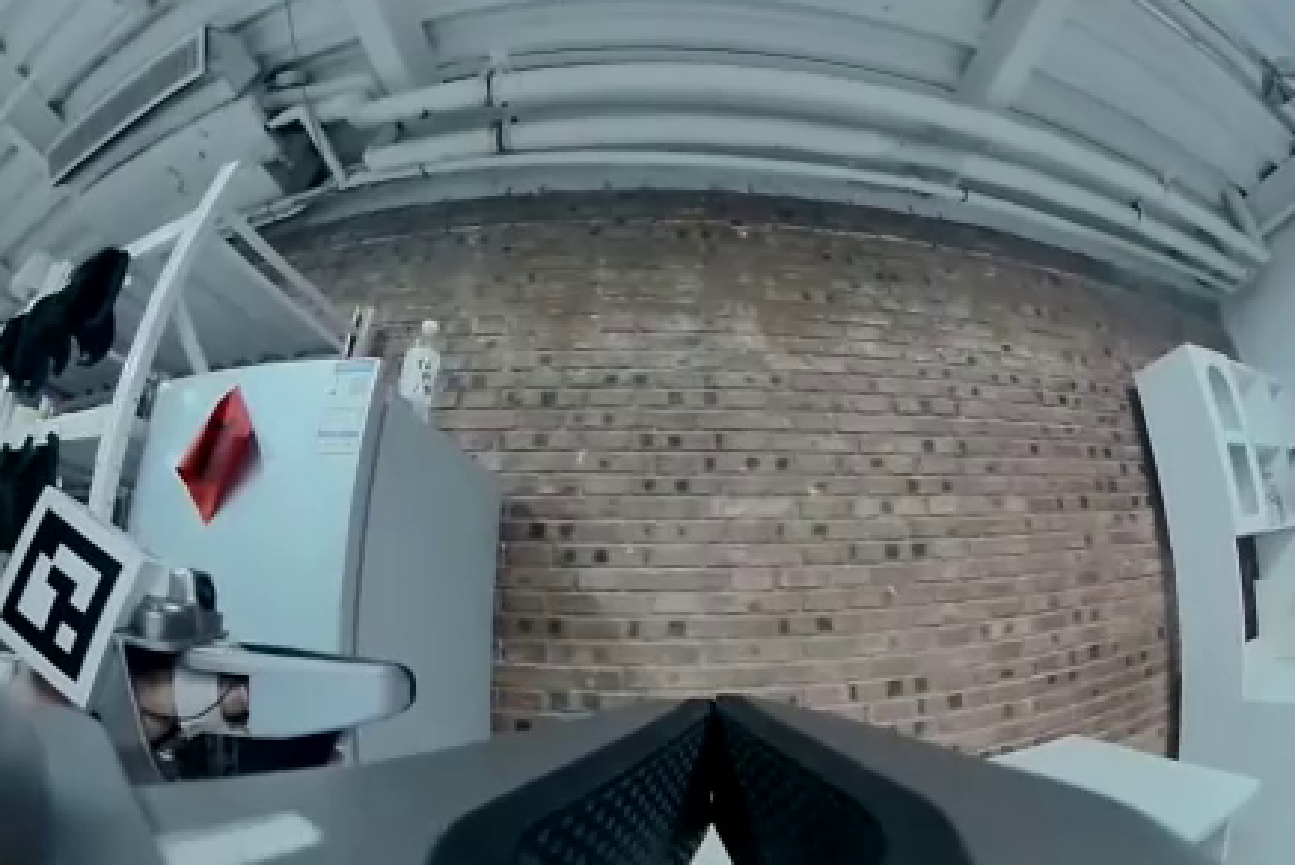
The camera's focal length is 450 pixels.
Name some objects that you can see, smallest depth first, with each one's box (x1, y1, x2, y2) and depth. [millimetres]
1. white refrigerator: [125, 360, 499, 761]; 468 mm
2. clear plastic bottle: [398, 318, 440, 419]; 715 mm

